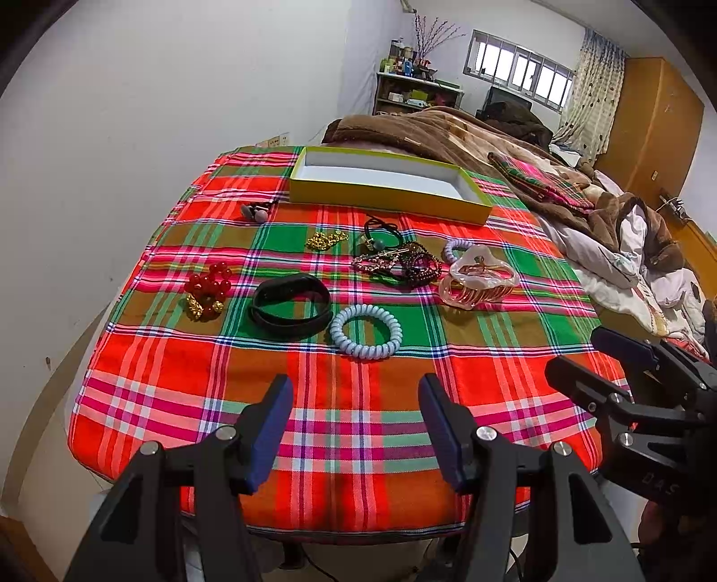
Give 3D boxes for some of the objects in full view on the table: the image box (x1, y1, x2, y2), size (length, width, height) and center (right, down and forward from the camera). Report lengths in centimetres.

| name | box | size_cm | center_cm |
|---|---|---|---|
| red beaded bracelet | [185, 261, 232, 321] | [4.3, 4.2, 1.8] | [-12.6, -0.2, 20.9] |

